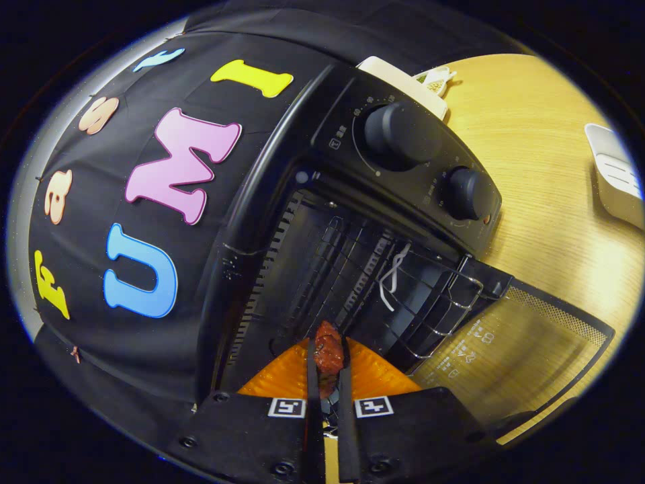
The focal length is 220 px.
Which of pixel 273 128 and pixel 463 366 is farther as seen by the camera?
pixel 273 128

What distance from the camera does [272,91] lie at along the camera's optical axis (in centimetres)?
55.8

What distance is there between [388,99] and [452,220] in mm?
84

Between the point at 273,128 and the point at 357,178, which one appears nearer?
the point at 357,178

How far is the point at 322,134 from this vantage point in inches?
3.08

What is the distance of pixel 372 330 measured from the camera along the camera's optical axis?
227mm

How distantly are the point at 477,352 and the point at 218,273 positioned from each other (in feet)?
0.660

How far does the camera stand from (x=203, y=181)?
22.10 inches

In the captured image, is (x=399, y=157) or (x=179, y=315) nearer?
(x=399, y=157)

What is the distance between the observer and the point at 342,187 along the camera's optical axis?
0.285 ft

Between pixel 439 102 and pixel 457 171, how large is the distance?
0.226 meters

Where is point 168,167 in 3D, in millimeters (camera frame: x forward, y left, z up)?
(511, 464, 267)

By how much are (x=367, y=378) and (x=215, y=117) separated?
0.769 m

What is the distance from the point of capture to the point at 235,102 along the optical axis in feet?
1.737

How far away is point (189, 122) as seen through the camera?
1.623 ft

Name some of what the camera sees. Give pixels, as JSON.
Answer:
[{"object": "black toaster oven", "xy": [359, 222]}, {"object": "black cloth wall", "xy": [110, 316]}, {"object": "white box", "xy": [613, 175]}, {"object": "light wooden table", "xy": [533, 167]}]

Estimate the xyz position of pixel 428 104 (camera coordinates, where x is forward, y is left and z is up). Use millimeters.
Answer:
(212, -140, 213)

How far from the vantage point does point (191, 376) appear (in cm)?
57.0
